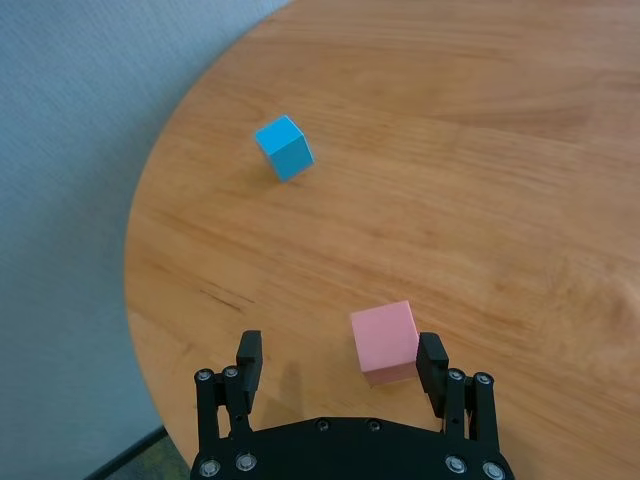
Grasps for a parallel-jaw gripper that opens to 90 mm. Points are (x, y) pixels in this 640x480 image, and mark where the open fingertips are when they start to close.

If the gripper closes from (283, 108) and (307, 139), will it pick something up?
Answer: No

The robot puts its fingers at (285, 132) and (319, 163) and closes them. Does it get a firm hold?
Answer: Yes

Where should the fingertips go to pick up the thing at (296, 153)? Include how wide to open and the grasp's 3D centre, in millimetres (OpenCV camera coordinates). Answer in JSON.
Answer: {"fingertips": [[257, 174], [316, 139]], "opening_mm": 53, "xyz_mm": [-22, -68, 305]}

